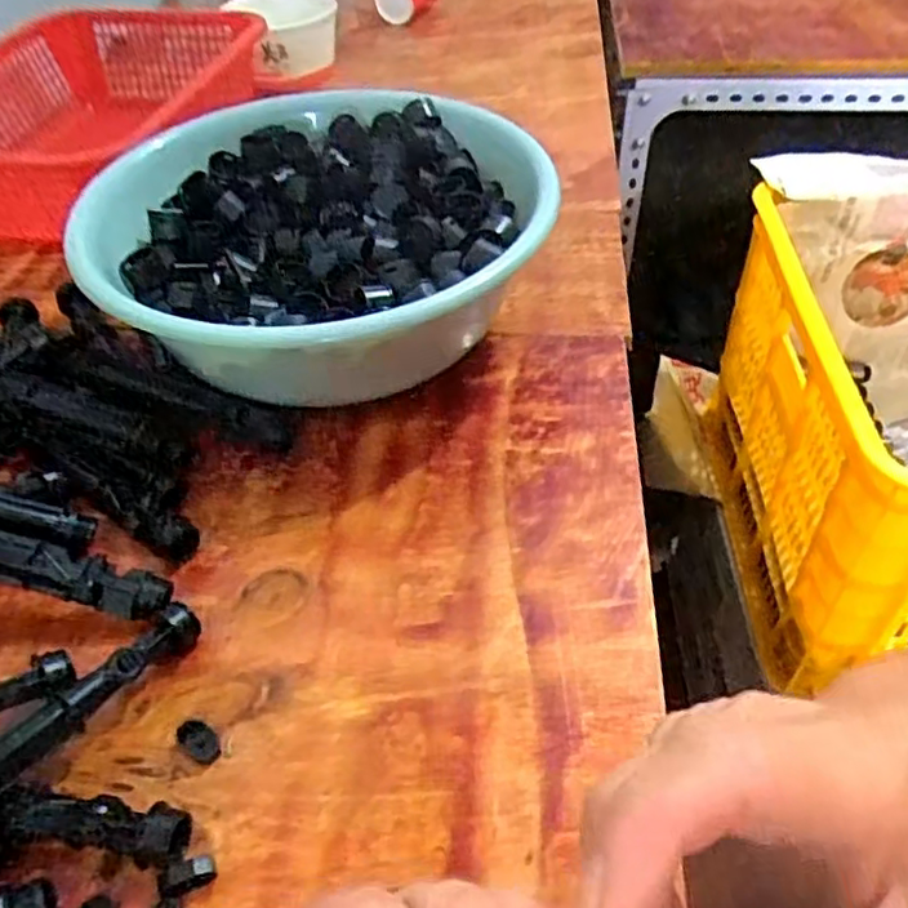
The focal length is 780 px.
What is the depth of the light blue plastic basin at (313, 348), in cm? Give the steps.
Edge pixels: (64, 230), (553, 230)
Physical span ≈ 32.9 cm
Span in the image = 553 - 64 = 489 px
Depth = focal length · physical span / span in the image = 780 · 32.9 / 489 = 52.5 cm
